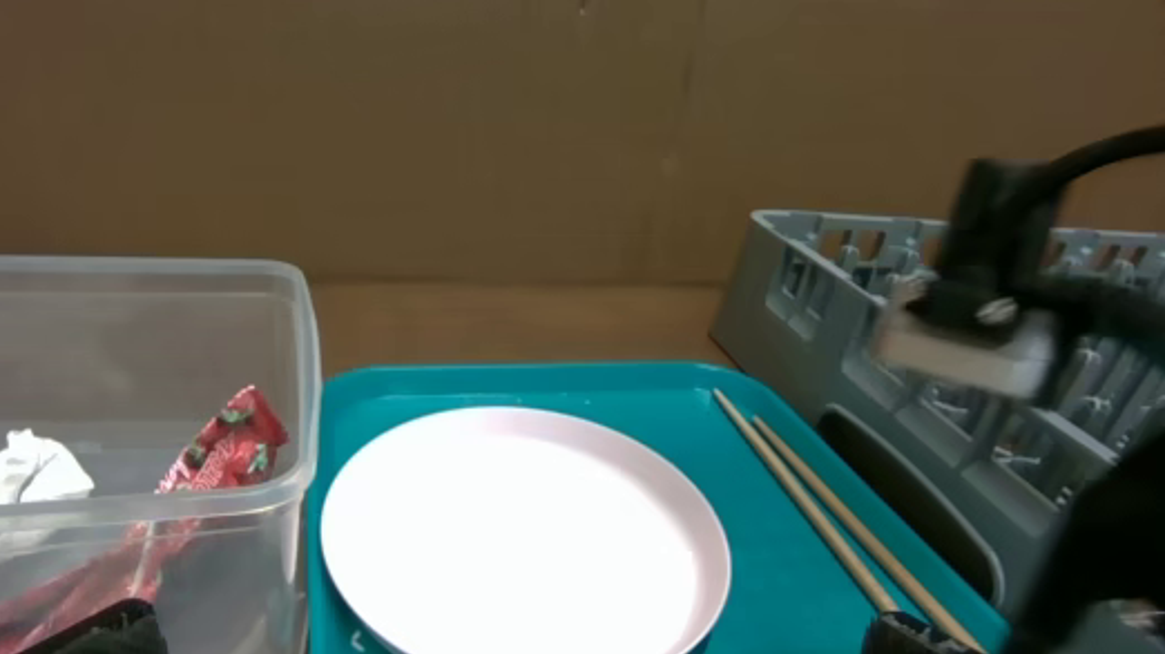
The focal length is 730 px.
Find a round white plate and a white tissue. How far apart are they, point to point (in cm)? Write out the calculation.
Round white plate: pixel (525, 539), depth: about 34.8 cm
White tissue: pixel (34, 472), depth: about 30.1 cm
Gap in the image plane: about 20.9 cm
Depth gap = 34.8 - 30.1 = 4.7 cm
Straight-line distance = sqrt(gap in the image plane^2 + depth gap^2) = sqrt(20.9^2 + 4.7^2) = 21.4 cm
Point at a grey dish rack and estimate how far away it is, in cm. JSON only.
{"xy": [1007, 456], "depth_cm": 34.4}
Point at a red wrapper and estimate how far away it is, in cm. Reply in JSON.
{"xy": [228, 458], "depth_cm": 29.4}
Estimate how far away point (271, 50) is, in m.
0.51
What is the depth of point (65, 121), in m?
0.51
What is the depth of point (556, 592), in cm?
32.0
